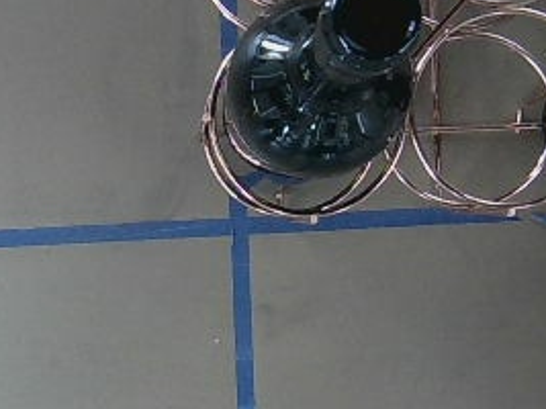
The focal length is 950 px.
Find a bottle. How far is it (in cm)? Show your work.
Location: (317, 99)
Opposite edges: (231, 60), (411, 84)
Apparent size = sqrt((411 - 231)^2 + (84 - 60)^2) = 182 px
Real size ≈ 6.9 cm
Distance from the camera = focal length * real size / apparent size = 950 * 6.9 / 182 = 36.0 cm
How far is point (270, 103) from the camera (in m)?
0.353
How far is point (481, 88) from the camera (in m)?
0.517
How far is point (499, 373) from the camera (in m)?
0.526
